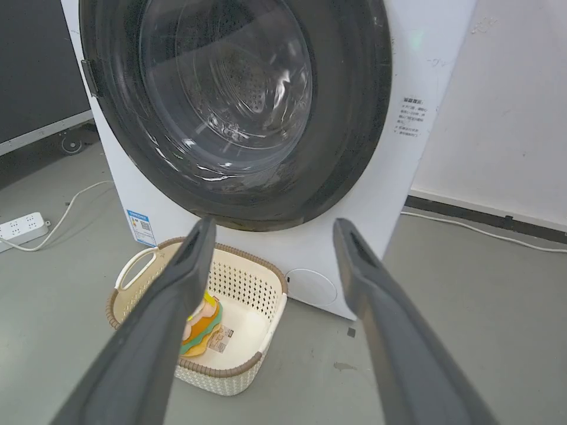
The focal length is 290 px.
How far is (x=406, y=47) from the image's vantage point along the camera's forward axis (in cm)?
32.6

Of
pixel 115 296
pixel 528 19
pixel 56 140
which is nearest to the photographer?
pixel 115 296

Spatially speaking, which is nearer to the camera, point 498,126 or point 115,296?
point 115,296

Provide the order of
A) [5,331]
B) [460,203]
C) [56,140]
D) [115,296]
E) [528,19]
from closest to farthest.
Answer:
[115,296] < [5,331] < [528,19] < [460,203] < [56,140]

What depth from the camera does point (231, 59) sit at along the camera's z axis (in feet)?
1.48

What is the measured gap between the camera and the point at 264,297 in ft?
2.04

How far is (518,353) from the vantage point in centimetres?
63.2

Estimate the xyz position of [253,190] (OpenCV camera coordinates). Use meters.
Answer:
(-0.050, -0.036, 0.475)

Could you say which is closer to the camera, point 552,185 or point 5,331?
point 5,331

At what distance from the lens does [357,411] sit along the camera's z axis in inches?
20.78

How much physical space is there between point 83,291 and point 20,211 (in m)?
0.49

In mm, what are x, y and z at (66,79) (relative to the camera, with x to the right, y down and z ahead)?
(-840, -514, 1043)

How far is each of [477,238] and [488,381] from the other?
1.529 feet

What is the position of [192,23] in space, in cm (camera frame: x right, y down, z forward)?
(-14.0, -29.1, 43.0)

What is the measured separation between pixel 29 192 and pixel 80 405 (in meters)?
1.30

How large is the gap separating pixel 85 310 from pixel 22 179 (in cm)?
78.5

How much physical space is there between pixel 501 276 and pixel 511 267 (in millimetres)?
59

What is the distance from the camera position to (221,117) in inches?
20.31

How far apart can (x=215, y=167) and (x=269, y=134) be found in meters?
0.12

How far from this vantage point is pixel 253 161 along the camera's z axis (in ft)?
1.66

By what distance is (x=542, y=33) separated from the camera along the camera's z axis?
668 mm

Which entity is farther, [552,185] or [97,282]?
[552,185]

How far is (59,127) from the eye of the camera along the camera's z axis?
108.1cm
